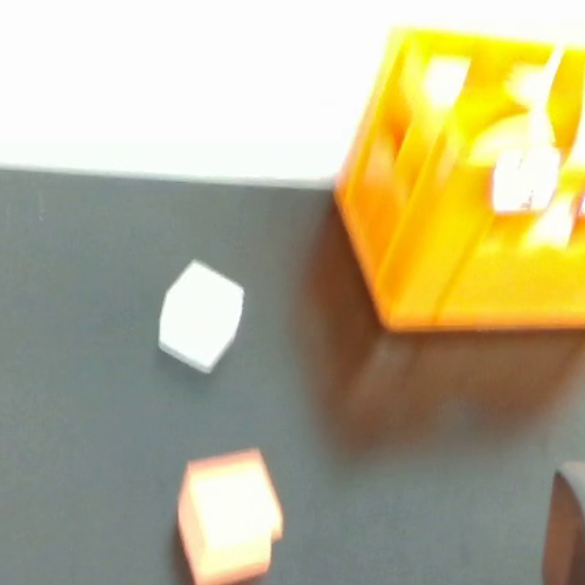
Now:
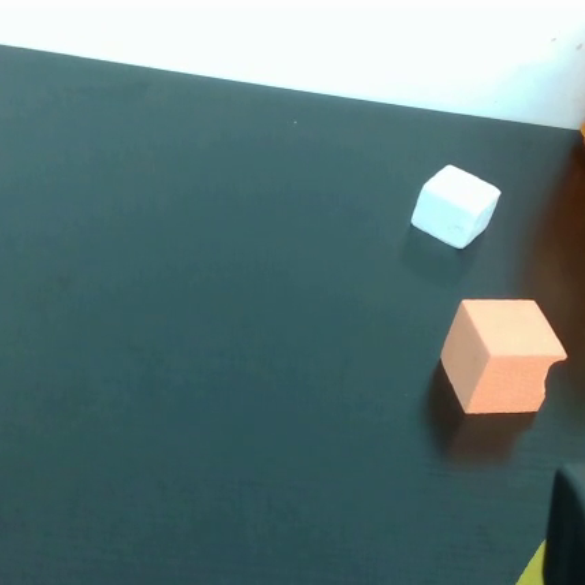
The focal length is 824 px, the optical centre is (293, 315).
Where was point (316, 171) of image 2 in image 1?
[56, 282]
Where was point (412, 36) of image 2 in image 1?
[153, 108]
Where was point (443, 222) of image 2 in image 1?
[186, 341]
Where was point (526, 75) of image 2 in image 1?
[278, 137]
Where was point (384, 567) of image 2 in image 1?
out of view
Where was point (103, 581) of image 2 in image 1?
out of view
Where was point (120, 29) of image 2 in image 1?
out of view
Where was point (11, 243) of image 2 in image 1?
out of view
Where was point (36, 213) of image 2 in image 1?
out of view
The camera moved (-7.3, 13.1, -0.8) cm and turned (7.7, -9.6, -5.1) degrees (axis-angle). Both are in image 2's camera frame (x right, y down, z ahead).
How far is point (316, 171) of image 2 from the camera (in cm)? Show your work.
In image 1: (56, 282)
Lens distortion: small
Corrected for the turn = (56, 282) rotated by (-7.7, 9.6, 5.1) degrees = (198, 378)
Parallax in y = 378 - 171 = 207 px
Pixels from centre = 378 - 315 = 63 px
Depth = (focal length × move down - pixels from centre × move ahead) / parallax = (824 × 13.1 - 63 × (-0.8)) / 207 = (10794.4 - (-50.4)) / 207 = 10844.8 / 207 = 52.4 cm
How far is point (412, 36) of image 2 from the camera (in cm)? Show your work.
In image 1: (153, 108)
Lens distortion: small
Corrected for the turn = (153, 108) rotated by (-7.7, 9.6, 5.1) degrees = (307, 219)
Parallax in y = 219 - 36 = 183 px
Pixels from centre = 219 - 315 = -96 px
Depth = (focal length × move down - pixels from centre × move ahead) / parallax = (824 × 13.1 - (-96) × (-0.8)) / 183 = (10794.4 - 76.8) / 183 = 10717.6 / 183 = 58.6 cm
